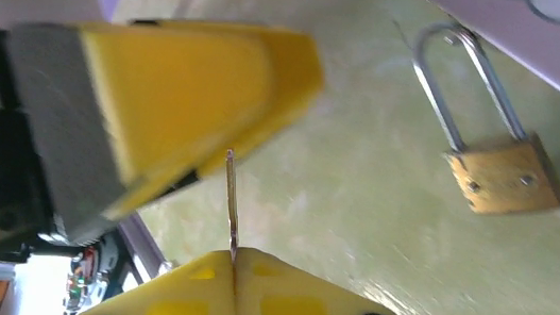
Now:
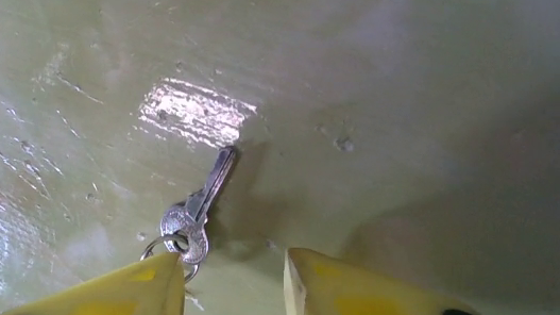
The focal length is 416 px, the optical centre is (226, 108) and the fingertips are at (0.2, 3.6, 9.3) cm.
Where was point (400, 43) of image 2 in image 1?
out of view
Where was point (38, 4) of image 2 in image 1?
[397, 205]
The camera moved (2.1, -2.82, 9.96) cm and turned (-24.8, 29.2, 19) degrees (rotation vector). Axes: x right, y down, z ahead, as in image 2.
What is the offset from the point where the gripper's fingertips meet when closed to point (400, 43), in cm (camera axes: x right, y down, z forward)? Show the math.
In image 1: out of view, so can't triangulate
Depth ≈ 7.4 cm
Right of the camera = (x - centre x) * depth / focal length = (400 - 226) * 7.4 / 416 = 3.1 cm
Down from the camera = (y - centre y) * depth / focal length = (43 - 108) * 7.4 / 416 = -1.2 cm
From the fingertips = (right, down, depth) - fingertips = (3.1, -1.2, 7.4) - (0.2, 3.6, 9.3) = (2.9, -4.8, -1.9) cm
Is that point where the fingertips would close? no
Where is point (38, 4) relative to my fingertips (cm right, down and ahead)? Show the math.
In image 1: (397, 205)
Lens distortion: small
Without the rotation = (397, 205) rotated by (24.8, -29.2, -19) degrees = (168, -2)
Shift in x = 168 - 38 = 130 px
Pixels from centre = 168 - 226 = -58 px
Depth = (focal length * move right - pixels from centre * move ahead) / shift = (416 * 2.1 - (-58) * 9.96) / 130 = (873.6 - (-577.68)) / 130 = 1451.28 / 130 = 11.2 cm
Right of the camera = (x - centre x) * depth / focal length = (38 - 226) * 11.2 / 416 = -5.1 cm
Down from the camera = (y - centre y) * depth / focal length = (4 - 108) * 11.2 / 416 = -2.8 cm
From the fingertips = (right, down, depth) - fingertips = (-5.1, -2.8, 11.2) - (0.2, 3.6, 9.3) = (-5.3, -6.4, 1.9) cm
Is that point where the fingertips would close? no
